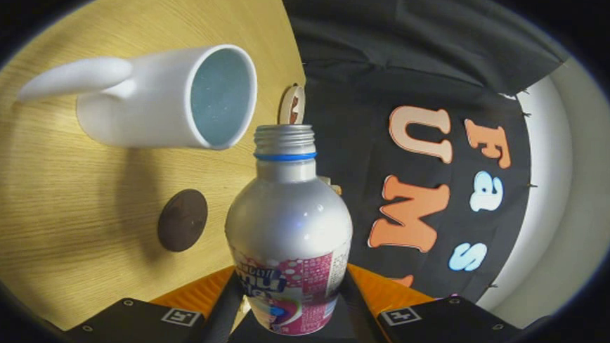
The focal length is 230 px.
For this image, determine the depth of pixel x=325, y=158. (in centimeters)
82.3 centimeters.
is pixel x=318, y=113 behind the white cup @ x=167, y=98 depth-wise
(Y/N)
Y.
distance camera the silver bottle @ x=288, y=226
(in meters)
0.094 meters.
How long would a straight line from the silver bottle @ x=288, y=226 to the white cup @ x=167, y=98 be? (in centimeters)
8.4 centimeters.
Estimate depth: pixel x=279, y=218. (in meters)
0.095 meters.
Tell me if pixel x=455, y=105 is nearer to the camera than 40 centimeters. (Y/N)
N.
